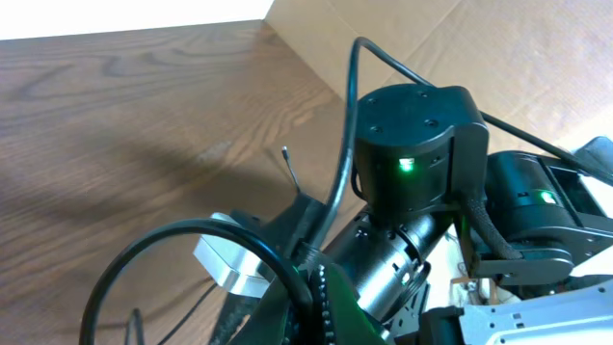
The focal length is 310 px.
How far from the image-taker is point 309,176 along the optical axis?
26.20 inches

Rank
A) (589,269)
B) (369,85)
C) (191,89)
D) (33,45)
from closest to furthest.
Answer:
(589,269) → (33,45) → (191,89) → (369,85)

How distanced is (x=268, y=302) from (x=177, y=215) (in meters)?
0.426

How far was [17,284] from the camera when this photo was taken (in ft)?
1.046

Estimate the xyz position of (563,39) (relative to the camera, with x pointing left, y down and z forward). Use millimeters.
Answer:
(-555, -289, 665)

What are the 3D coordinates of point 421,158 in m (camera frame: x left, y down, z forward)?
(-0.058, -0.007, 0.157)

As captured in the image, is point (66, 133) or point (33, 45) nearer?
point (66, 133)

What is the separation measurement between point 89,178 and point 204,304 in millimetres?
226

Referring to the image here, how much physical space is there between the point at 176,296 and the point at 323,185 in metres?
0.367

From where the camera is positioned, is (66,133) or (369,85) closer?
(66,133)

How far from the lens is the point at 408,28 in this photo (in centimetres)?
80.4

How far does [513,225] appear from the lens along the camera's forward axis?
19.1 cm

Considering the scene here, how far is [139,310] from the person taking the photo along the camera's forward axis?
0.362 m

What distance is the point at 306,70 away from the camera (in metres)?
0.940

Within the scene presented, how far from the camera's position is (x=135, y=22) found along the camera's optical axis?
615 mm

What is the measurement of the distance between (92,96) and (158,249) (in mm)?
269

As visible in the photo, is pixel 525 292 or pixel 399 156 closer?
pixel 399 156

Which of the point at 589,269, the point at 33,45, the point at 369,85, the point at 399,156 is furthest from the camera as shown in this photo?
the point at 369,85

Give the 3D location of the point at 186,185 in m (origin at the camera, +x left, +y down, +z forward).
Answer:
(0.188, 0.020, 0.491)

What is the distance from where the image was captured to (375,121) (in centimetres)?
16.9

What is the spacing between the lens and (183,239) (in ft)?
1.440

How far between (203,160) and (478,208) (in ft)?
1.483

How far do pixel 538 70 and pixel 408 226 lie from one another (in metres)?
0.743
